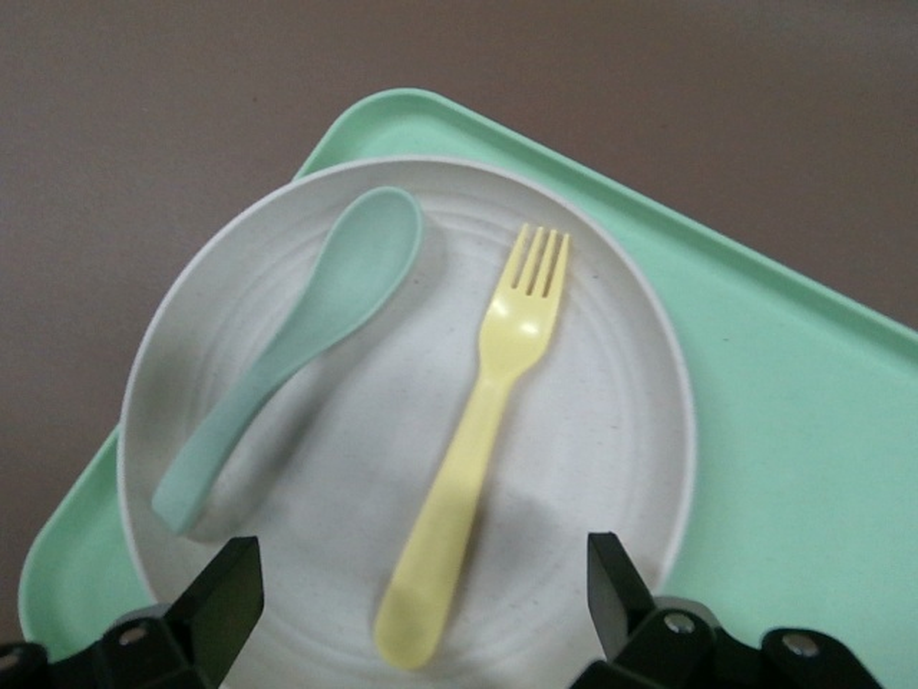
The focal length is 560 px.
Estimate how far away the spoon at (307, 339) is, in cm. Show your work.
Real size: about 13.9 cm
Opposite edges: (176, 533), (407, 194)
Size in the image = sqrt((407 - 176)^2 + (533 - 194)^2) = 410 px
Distance = focal length * real size / size in the image = 560 * 13.9 / 410 = 19.0 cm
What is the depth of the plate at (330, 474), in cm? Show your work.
Real size: about 19.0 cm
Opposite edges: (121, 422), (693, 422)
Size in the image = 693 - 121 = 572 px
Distance = focal length * real size / size in the image = 560 * 19.0 / 572 = 18.6 cm
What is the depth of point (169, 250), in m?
0.24
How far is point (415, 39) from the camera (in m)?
0.25
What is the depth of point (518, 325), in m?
0.20
